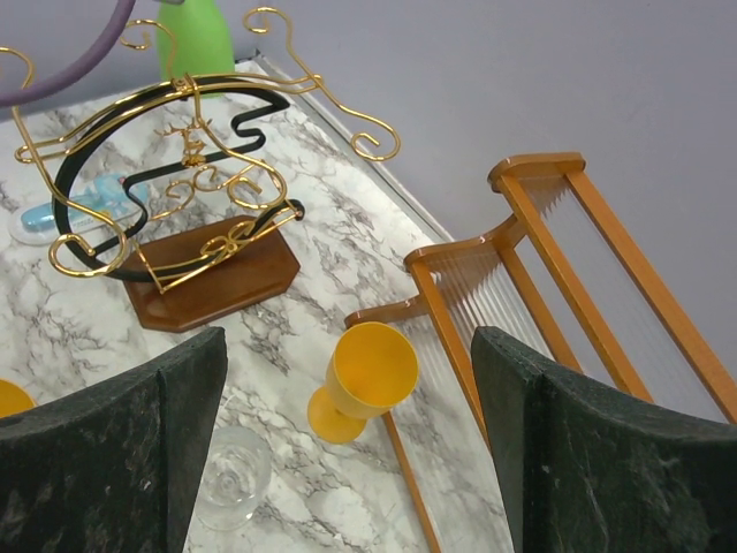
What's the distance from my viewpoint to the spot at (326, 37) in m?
0.769
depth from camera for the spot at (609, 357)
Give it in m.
0.334
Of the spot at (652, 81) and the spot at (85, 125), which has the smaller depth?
spot at (85, 125)
